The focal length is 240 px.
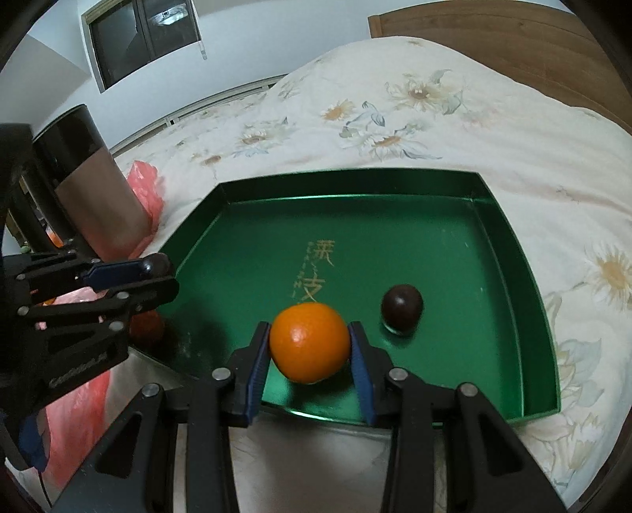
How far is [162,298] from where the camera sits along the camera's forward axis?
0.138 meters

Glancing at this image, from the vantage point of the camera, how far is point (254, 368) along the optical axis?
7.9 cm

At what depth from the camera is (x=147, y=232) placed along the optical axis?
293 millimetres

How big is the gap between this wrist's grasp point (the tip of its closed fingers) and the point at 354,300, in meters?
0.044

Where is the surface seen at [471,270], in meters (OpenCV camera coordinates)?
(0.121, 0.004, 0.151)

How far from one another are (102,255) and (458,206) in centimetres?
41.5

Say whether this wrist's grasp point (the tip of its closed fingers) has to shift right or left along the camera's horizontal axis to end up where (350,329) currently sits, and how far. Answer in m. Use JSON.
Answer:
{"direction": "right", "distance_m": 0.018}

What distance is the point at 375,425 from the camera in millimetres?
60

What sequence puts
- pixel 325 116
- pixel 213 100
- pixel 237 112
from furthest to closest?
1. pixel 213 100
2. pixel 237 112
3. pixel 325 116

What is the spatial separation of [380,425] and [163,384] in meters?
0.150

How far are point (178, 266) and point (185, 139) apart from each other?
2.313 feet

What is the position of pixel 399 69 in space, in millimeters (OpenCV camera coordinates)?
(219, -475, 417)

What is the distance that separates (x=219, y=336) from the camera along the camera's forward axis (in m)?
0.160

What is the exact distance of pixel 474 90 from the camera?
30.4 cm

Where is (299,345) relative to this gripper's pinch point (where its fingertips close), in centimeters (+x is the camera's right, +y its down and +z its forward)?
(-0.5, -0.4, -3.4)

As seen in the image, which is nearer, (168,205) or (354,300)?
(354,300)

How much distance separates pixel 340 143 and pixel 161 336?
13.85 inches

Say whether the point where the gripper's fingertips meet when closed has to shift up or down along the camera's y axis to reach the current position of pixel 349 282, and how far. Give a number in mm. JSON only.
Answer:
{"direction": "up", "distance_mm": 24}

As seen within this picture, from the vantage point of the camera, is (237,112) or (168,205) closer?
(168,205)

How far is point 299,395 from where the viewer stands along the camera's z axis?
122 mm

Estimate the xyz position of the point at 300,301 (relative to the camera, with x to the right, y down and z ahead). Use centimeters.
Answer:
(-0.6, 2.5, 16.8)

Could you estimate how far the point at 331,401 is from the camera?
116 mm

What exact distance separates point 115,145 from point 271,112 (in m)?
1.816

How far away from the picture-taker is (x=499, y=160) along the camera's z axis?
0.225m

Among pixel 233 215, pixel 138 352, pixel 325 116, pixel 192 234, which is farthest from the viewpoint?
pixel 325 116

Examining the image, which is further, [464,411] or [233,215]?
[233,215]

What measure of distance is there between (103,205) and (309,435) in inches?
12.67
